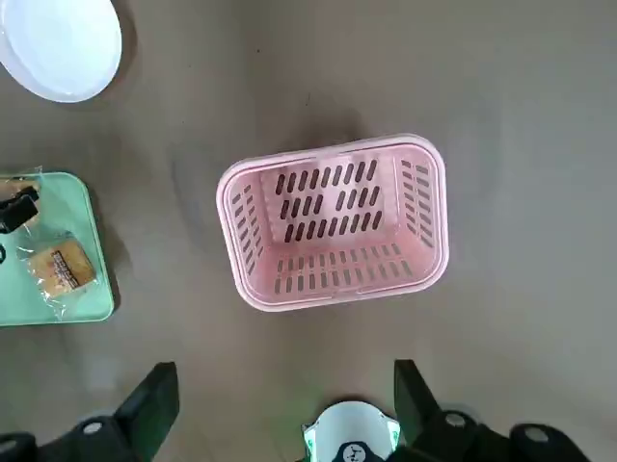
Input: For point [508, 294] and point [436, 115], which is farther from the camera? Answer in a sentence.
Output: I'd go with point [508, 294].
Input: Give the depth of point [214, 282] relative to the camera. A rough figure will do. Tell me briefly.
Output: 26 inches.
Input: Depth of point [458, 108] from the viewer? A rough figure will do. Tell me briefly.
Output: Estimated at 22 inches.
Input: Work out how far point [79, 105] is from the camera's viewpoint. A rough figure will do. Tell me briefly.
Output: 22 inches or so.
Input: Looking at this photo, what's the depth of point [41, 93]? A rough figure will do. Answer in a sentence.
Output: That's 22 inches.
